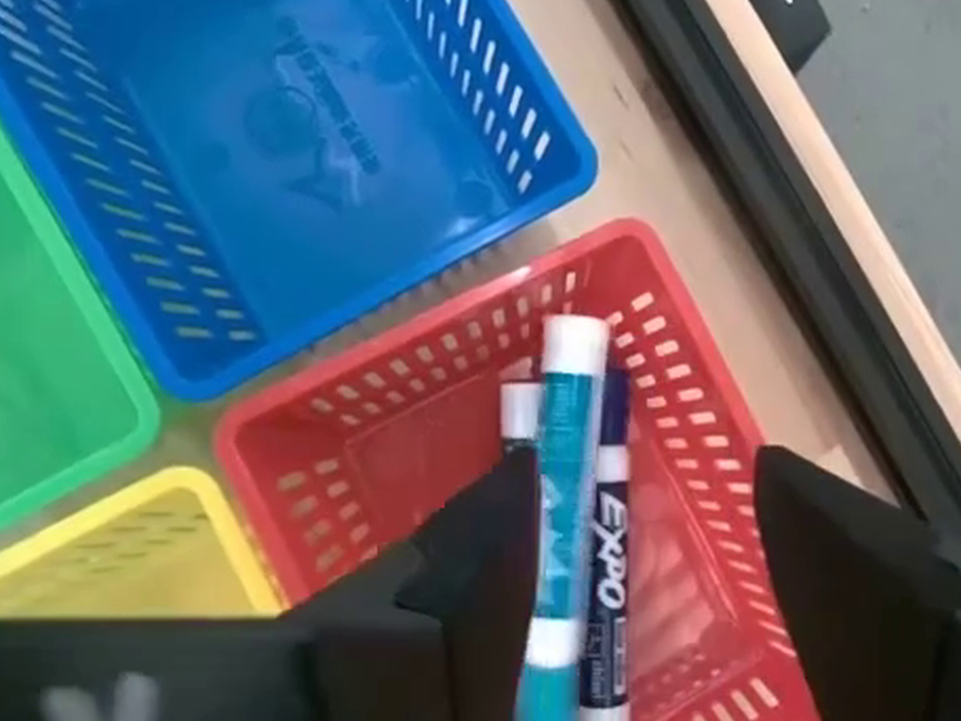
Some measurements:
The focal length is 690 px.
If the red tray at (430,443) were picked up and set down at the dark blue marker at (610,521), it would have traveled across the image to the right.
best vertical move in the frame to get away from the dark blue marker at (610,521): up
